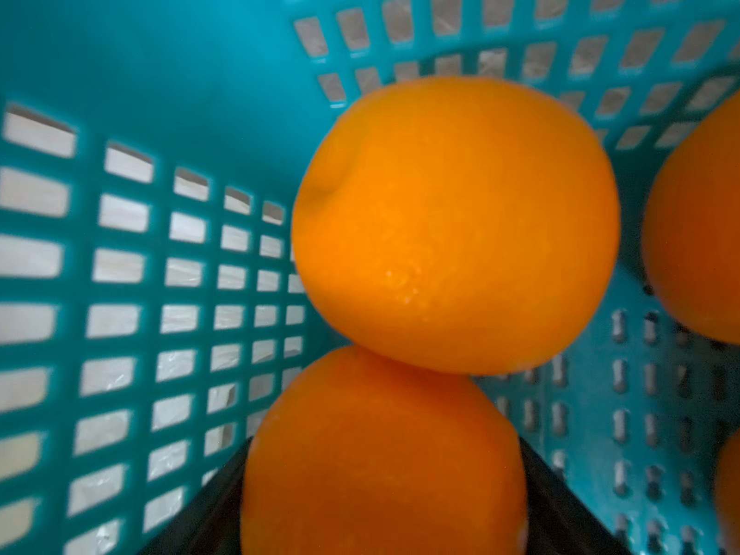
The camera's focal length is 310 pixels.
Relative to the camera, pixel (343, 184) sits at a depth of 6 cm.
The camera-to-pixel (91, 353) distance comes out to 7 cm.
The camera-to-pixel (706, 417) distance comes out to 9 cm.
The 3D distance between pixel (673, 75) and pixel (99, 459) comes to 16 cm.
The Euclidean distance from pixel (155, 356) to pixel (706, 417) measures 16 cm.
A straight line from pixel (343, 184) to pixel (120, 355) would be 6 cm long.
